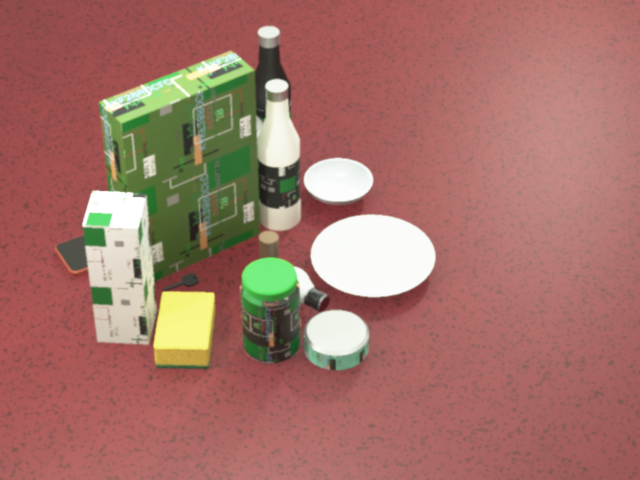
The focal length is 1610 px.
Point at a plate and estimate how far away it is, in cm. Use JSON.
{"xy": [373, 255], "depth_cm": 225.0}
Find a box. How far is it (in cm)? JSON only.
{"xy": [188, 158], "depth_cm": 212.3}
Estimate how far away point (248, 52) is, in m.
2.642
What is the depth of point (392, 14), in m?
2.730
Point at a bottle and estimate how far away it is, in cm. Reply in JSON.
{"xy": [278, 162], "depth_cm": 221.7}
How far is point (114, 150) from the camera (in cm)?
207.4
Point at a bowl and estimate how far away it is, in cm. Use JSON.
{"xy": [338, 181], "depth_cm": 237.7}
